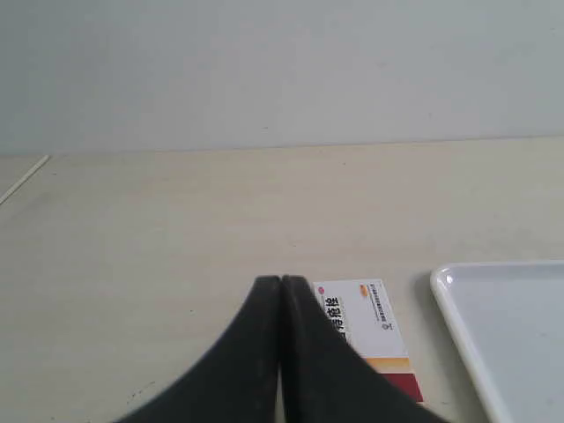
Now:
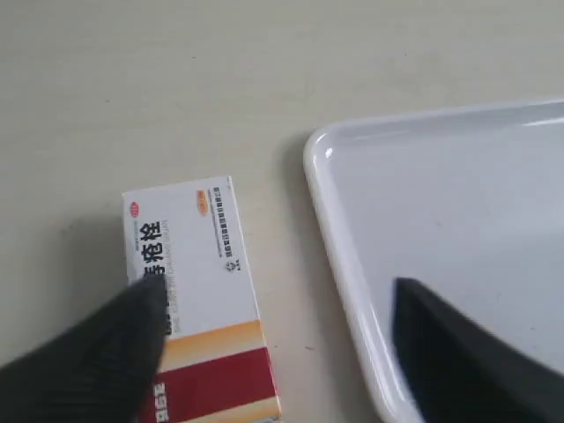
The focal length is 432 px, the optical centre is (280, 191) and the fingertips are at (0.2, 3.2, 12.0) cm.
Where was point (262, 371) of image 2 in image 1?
[412, 385]
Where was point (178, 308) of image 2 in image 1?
[353, 343]
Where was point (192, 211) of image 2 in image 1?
[357, 294]
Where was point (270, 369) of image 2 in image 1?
[417, 385]
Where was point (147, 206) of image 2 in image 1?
[329, 289]
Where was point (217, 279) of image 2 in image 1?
[377, 332]
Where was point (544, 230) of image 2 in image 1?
out of view
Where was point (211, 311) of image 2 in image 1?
[374, 348]
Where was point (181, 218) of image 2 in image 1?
[350, 297]
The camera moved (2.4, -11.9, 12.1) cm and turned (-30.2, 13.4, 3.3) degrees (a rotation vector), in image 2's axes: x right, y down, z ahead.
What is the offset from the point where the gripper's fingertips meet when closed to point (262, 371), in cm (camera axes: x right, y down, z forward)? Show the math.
Same point in image 1: (412, 385)
Lens distortion: small
With the camera's turn undone = (412, 385) rotated by (30.2, -13.4, -3.3) degrees = (302, 138)
Parallax in y = 138 − 371 = -233 px
Pixels from centre = 138 − 191 = -53 px
Depth = (focal length × move down − pixels from centre × move ahead) / parallax = (432 × (-11.9) − (-53) × 12.1) / (-233) = (-5140.8 − (-641.3)) / (-233) = -4499.5 / (-233) = 19.3 cm
Right of the camera = (x − centre x) × depth / focal length = (262 − 280) × 19.3 / 432 = -0.8 cm
Down from the camera = (y − centre y) × depth / focal length = (371 − 191) × 19.3 / 432 = 8.0 cm
Offset = (right, down, depth) − fingertips = (-0.8, 8.0, 19.3) − (0.2, 3.2, 12.0) = (-1.0, 4.8, 7.3) cm
Between the fingers? no
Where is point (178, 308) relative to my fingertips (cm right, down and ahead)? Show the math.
Same point in image 1: (353, 343)
Lens distortion: small
With the camera's turn undone = (353, 343) rotated by (30.2, -13.4, -3.3) degrees = (250, 106)
Parallax in y = 106 − 308 = -202 px
Pixels from centre = 106 − 191 = -85 px
Depth = (focal length × move down − pixels from centre × move ahead) / parallax = (432 × (-11.9) − (-85) × 12.1) / (-202) = (-5140.8 − (-1028.5)) / (-202) = -4112.3 / (-202) = 20.4 cm
Right of the camera = (x − centre x) × depth / focal length = (178 − 280) × 20.4 / 432 = -4.8 cm
Down from the camera = (y − centre y) × depth / focal length = (308 − 191) × 20.4 / 432 = 5.5 cm
Offset = (right, down, depth) − fingertips = (-4.8, 5.5, 20.4) − (0.2, 3.2, 12.0) = (-5.0, 2.3, 8.4) cm
Between the fingers? no
